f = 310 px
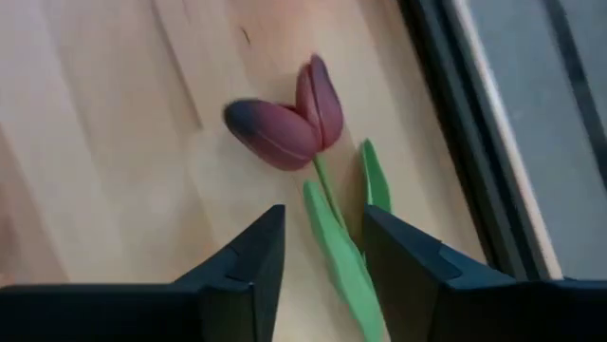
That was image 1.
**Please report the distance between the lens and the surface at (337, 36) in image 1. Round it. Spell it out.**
eighteen centimetres

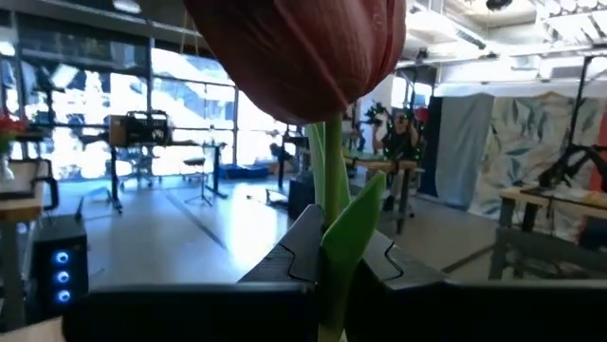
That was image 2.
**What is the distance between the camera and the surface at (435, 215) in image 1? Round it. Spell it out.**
eighteen centimetres

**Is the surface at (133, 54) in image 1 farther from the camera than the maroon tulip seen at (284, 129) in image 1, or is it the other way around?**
the surface at (133, 54) in image 1

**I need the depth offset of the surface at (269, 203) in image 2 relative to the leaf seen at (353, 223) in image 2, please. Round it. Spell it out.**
four hundred eight centimetres

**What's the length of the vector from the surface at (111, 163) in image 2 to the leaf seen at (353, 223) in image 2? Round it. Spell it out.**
four hundred forty-six centimetres

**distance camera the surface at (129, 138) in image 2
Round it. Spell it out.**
three hundred fifty-seven centimetres

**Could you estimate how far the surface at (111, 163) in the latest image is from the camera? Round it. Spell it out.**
three hundred eighty-three centimetres

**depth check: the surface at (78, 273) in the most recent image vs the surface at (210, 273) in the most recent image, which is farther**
the surface at (210, 273) in the most recent image

